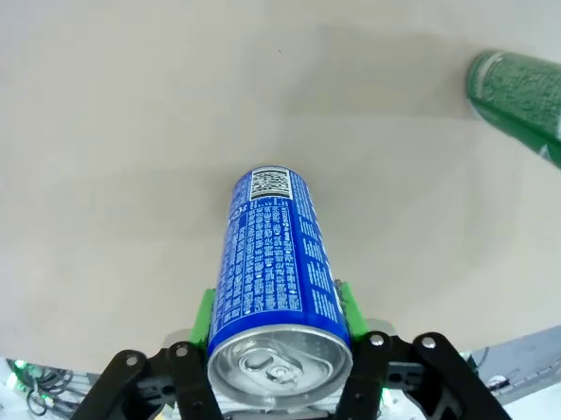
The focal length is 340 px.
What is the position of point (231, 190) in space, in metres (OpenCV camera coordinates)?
(-0.032, -0.013, 0.221)

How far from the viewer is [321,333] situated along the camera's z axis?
9.6 cm

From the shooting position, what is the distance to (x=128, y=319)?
275 millimetres

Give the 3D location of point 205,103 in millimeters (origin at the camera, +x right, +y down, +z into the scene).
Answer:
(-45, -64, 193)

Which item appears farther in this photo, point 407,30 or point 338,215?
point 338,215

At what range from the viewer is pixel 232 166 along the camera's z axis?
0.21 meters

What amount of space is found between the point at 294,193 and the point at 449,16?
15.0cm

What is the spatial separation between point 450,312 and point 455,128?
0.18 m

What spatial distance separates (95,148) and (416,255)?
250mm

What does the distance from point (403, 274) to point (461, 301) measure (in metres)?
0.08

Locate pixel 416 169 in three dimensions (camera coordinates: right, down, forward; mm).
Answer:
(93, -28, 218)

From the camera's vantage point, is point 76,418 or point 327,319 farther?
point 327,319

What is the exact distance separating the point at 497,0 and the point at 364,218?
0.604 feet

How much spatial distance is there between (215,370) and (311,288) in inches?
1.67

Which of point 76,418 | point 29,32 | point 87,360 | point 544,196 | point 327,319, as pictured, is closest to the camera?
point 76,418

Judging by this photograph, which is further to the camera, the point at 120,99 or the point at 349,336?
the point at 120,99

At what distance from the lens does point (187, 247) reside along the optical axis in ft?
0.79

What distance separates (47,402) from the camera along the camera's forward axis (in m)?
0.47

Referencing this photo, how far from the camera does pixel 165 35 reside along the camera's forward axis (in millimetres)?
172

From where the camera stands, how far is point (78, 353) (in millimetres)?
301

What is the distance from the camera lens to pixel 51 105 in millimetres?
185

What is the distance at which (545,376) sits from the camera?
218.0cm

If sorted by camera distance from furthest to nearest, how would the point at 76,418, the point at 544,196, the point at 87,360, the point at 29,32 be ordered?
the point at 87,360 → the point at 544,196 → the point at 29,32 → the point at 76,418
